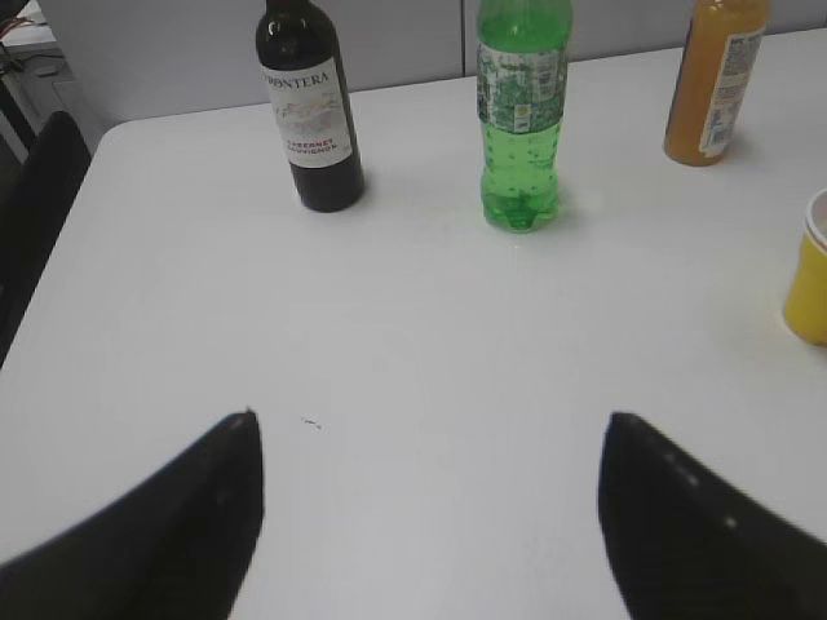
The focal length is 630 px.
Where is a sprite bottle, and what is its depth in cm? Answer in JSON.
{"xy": [523, 35], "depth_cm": 40.7}
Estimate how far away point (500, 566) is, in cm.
34.0
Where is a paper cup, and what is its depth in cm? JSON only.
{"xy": [805, 310], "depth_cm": 41.6}
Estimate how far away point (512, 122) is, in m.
0.45
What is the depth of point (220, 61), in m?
0.67
